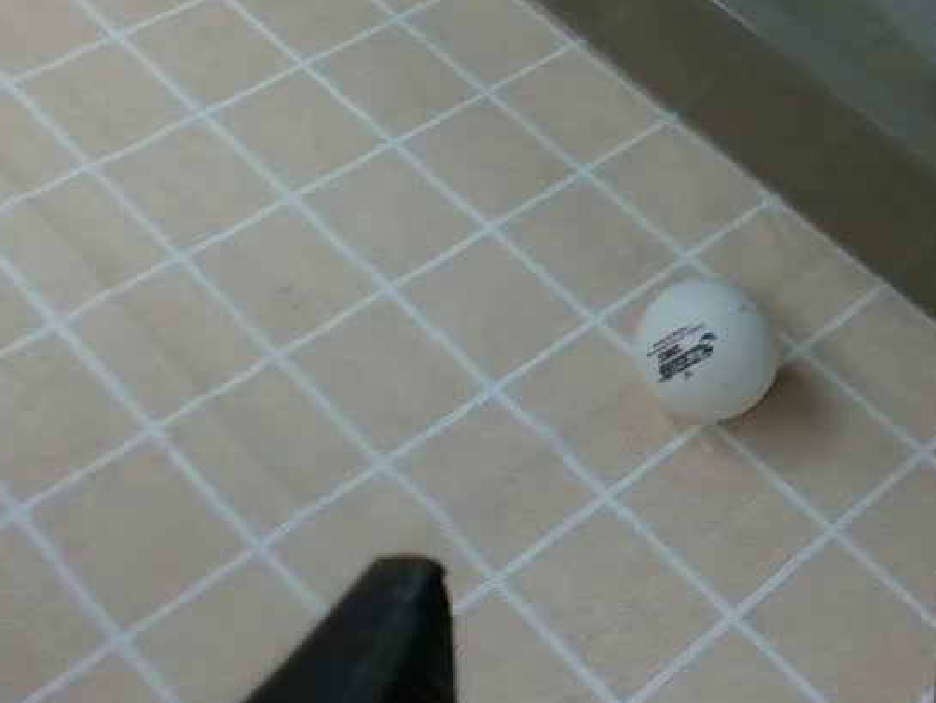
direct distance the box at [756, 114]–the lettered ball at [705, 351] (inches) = 3.6
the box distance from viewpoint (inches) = 18.7
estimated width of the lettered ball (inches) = 1.4
